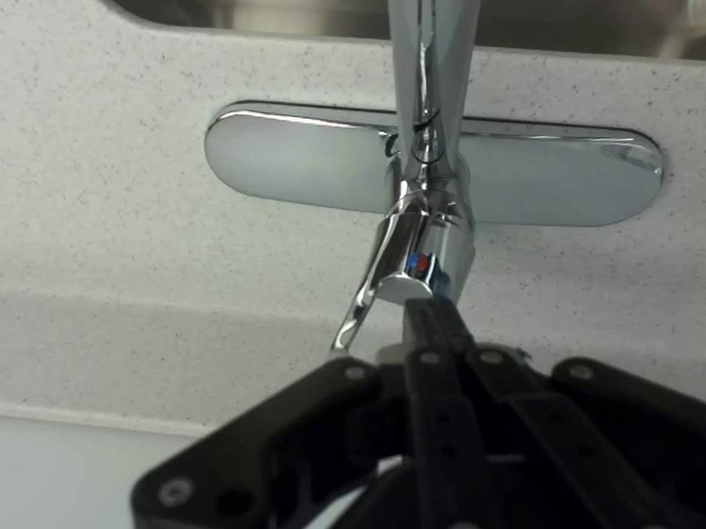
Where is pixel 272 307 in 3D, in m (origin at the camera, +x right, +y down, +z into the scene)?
(-0.060, 0.032, 0.401)

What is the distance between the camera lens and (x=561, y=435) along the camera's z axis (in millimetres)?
95

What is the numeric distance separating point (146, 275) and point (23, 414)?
119 millimetres

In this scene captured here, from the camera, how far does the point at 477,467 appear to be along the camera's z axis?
86 mm

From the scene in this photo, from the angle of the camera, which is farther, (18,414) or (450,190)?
(18,414)

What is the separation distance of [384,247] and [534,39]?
24.0 cm

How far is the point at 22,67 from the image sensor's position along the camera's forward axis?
11.52 inches

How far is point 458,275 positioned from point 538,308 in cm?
17.4

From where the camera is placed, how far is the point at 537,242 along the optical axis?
0.347 metres

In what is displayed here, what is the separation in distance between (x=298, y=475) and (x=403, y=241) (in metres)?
0.141

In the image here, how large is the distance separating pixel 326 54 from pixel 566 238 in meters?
0.184

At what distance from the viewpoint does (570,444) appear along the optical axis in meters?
0.092

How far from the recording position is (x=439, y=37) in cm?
16.2

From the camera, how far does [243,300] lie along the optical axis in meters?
0.399

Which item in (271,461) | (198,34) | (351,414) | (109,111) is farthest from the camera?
(109,111)

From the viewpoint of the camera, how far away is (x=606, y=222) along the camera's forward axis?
1.058 ft

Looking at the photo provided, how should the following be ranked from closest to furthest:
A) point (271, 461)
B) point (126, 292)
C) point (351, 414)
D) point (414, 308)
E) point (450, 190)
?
point (271, 461) → point (351, 414) → point (414, 308) → point (450, 190) → point (126, 292)

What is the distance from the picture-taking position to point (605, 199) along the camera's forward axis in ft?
1.023

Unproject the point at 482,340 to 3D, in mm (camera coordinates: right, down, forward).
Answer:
(97, 57, 408)

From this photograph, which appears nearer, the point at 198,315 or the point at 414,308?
the point at 414,308

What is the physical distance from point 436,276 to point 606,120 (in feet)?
0.474

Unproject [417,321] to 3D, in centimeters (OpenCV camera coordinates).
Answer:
(1.8, 1.6, 15.2)

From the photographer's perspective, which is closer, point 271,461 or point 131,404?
point 271,461
